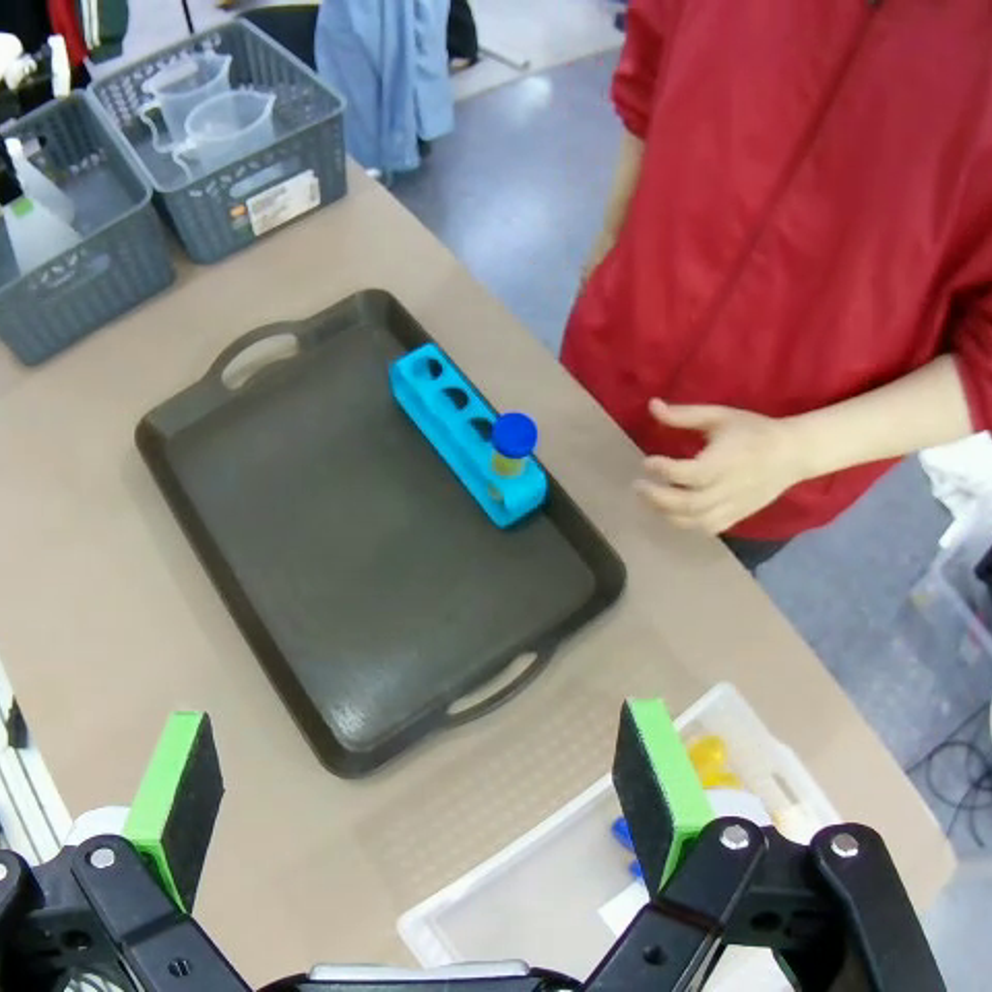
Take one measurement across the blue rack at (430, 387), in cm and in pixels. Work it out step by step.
Real size ~ 17.4 cm
Edge pixels: (407, 356), (530, 511)
Size in pixels = sqrt((530 - 407)**2 + (511 - 356)**2) = 198 px
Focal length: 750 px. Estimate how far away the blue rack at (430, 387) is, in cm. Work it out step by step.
Depth = focal length * real size / size in pixels = 750 * 17.4 / 198 = 65.9 cm
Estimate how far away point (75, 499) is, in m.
0.680
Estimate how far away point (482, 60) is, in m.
2.409
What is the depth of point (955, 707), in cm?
136.0
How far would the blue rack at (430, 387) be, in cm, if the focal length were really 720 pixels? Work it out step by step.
Depth = focal length * real size / size in pixels = 720 * 17.4 / 198 = 63.3 cm
